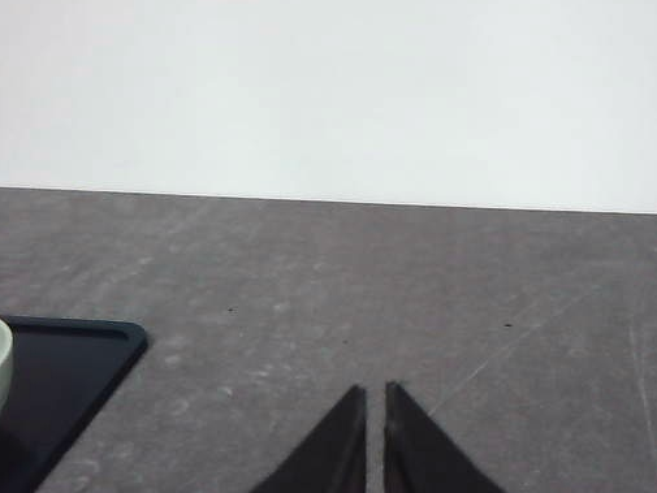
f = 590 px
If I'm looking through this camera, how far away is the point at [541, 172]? 0.700 m
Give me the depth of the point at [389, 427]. 0.103 m
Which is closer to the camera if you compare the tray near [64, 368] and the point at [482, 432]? the point at [482, 432]
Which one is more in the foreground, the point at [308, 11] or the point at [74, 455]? the point at [74, 455]
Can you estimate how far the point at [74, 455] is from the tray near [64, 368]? 0.088 m
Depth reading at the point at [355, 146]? 0.720 m
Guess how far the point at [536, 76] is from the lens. 0.661 m
